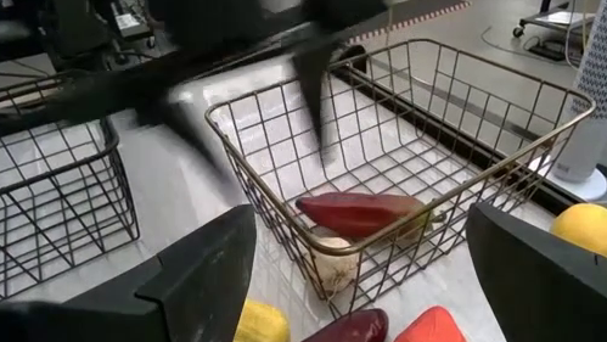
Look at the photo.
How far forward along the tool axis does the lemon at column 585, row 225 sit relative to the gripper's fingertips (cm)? 19.4
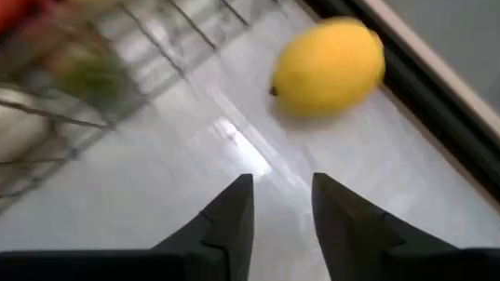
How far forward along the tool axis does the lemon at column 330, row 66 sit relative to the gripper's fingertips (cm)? 8.4
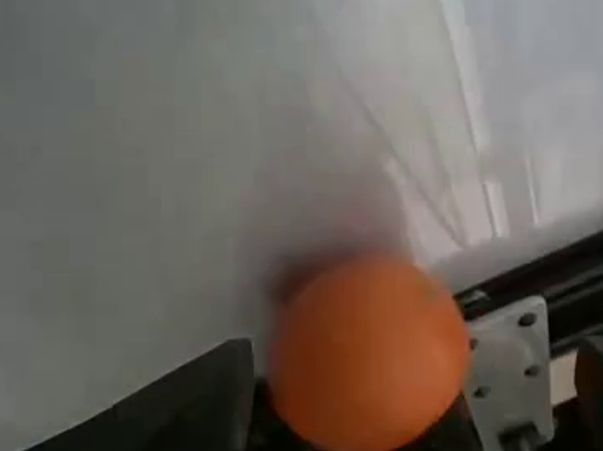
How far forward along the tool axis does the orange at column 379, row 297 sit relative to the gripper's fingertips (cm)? 9.4
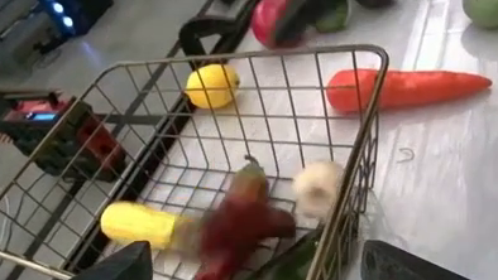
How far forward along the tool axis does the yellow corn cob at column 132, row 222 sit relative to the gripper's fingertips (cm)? 25.5
